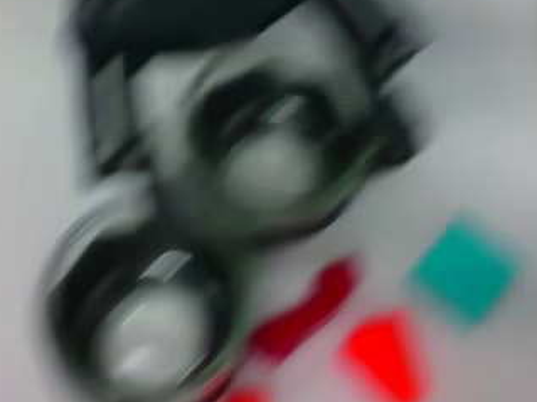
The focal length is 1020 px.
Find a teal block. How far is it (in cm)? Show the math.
Location: (468, 271)
Edge pixels: (433, 247), (500, 298)
Apparent span = sqrt((500 - 433)^2 + (298 - 247)^2) = 84 px
Physical span: about 3.2 cm
Distance = focal length * physical span / apparent span = 1020 * 3.2 / 84 = 38.9 cm
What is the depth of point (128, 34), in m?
0.335
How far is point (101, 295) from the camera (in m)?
0.384
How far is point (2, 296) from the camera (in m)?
0.407
